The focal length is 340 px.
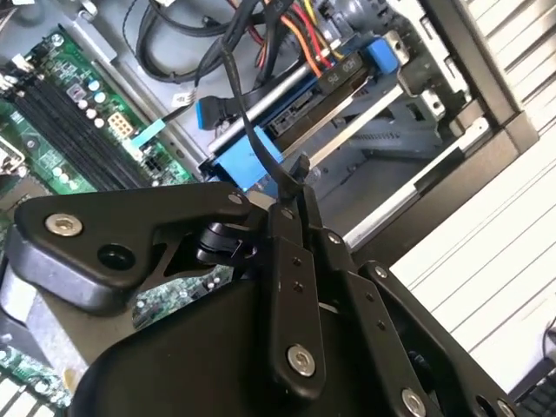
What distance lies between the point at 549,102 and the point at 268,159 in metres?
0.379

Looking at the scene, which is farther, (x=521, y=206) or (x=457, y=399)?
(x=521, y=206)

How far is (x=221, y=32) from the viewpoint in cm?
27.9

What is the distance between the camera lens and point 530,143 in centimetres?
17.4

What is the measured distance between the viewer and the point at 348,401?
6.8 centimetres

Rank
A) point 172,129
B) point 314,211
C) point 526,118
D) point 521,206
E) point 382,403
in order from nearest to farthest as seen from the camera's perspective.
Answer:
1. point 382,403
2. point 314,211
3. point 526,118
4. point 172,129
5. point 521,206

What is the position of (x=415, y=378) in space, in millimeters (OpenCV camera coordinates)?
(29, 36, 72)

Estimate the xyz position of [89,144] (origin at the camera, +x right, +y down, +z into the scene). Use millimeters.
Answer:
(-156, -53, 283)

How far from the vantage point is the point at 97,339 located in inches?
2.57

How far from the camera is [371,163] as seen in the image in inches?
11.83

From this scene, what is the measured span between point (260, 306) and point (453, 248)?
364 millimetres

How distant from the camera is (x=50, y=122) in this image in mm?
276

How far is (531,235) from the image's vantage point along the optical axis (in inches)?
15.57

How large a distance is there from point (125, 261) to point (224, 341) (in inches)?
1.06

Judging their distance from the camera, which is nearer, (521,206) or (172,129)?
(172,129)

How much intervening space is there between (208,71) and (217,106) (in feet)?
0.163

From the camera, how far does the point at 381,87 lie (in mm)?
187

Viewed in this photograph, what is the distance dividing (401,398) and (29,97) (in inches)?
12.85

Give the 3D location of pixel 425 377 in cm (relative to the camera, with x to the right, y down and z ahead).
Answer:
(4.0, 4.6, 9.1)

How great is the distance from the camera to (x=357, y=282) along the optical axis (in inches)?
3.74

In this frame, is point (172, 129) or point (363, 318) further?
point (172, 129)

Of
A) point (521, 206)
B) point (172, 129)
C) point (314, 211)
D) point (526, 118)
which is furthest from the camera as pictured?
point (521, 206)

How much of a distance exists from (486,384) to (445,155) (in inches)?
4.69
